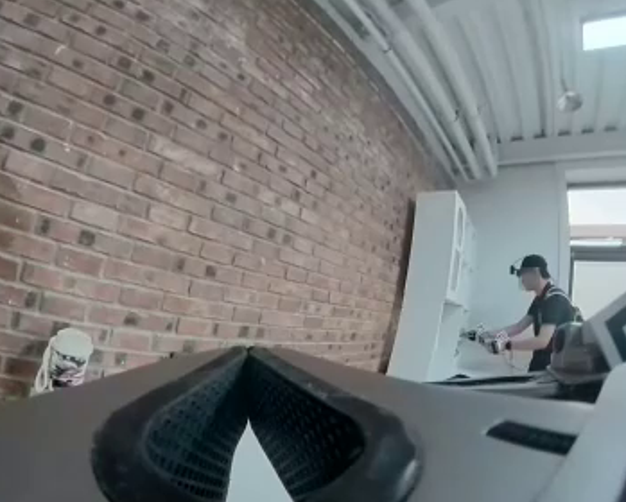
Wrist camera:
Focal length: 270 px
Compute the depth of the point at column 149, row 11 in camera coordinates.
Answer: Maybe 49.4 cm.
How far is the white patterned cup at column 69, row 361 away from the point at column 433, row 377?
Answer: approx 194.7 cm
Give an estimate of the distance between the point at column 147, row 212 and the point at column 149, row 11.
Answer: Somewhere around 60.1 cm.
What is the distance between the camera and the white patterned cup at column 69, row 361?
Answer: Around 38.3 cm.
